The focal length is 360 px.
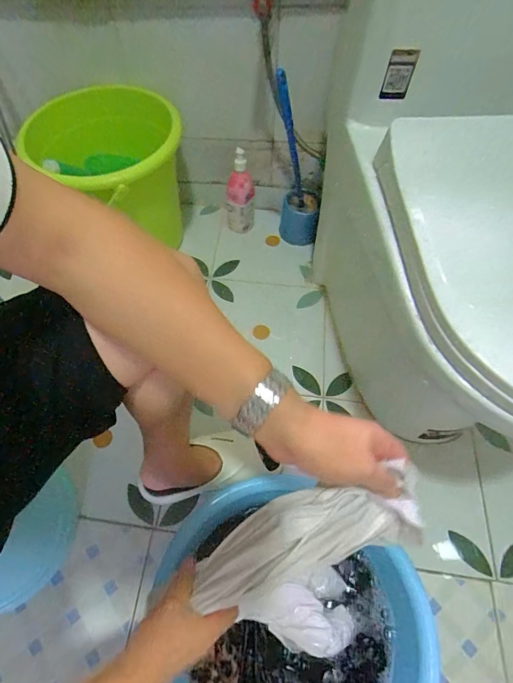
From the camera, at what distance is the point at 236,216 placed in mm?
1022

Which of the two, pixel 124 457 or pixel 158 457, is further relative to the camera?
pixel 124 457

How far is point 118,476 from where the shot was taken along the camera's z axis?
2.267 feet

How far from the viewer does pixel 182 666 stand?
1.128 feet

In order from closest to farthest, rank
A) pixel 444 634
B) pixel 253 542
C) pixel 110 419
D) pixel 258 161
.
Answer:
1. pixel 253 542
2. pixel 110 419
3. pixel 444 634
4. pixel 258 161

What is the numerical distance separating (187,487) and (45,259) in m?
0.500

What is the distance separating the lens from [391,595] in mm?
548

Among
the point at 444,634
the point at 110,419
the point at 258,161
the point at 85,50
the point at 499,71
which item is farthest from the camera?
the point at 258,161

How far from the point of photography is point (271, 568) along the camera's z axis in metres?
0.352

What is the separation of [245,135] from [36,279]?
0.830 meters

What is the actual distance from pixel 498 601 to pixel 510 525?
0.423 ft

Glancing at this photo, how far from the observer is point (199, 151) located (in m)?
0.967

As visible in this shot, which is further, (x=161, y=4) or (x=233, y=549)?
(x=161, y=4)

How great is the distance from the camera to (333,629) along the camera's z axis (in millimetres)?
529

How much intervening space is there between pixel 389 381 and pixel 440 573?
34.4cm

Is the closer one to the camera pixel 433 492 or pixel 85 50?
pixel 433 492

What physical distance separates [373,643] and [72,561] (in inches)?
20.26

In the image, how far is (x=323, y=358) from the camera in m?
0.846

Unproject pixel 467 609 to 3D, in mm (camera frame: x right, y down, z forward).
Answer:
(347, 447, 601)

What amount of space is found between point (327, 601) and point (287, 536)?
0.299 meters

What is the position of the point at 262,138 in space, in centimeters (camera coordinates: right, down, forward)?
(0.8, -49.7, 91.8)

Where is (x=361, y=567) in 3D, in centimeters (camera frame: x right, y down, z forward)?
(16.3, 36.1, 56.7)

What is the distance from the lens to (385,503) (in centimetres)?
32.3
